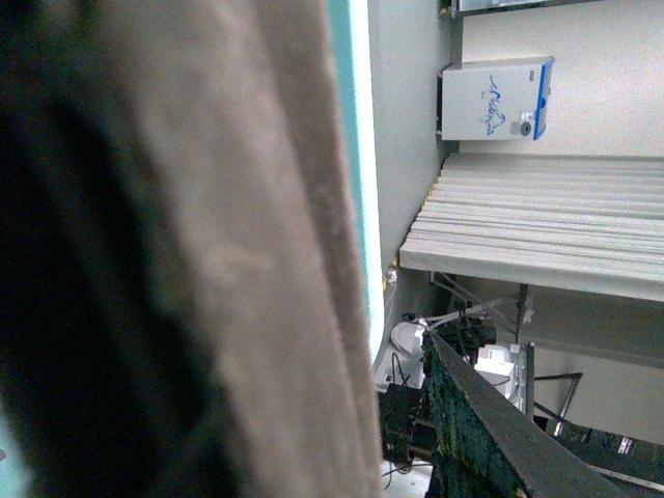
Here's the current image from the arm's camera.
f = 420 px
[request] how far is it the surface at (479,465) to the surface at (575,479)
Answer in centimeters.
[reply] Approx. 1.6 centimeters
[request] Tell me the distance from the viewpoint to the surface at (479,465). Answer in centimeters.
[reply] Approx. 7.1 centimeters
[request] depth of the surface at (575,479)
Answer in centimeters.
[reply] Approx. 5.8 centimeters
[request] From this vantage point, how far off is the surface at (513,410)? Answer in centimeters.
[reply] Approx. 7.2 centimeters
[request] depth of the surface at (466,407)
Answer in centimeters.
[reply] Approx. 7.5 centimeters
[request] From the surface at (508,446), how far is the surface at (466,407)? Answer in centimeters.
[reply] Approx. 1.1 centimeters
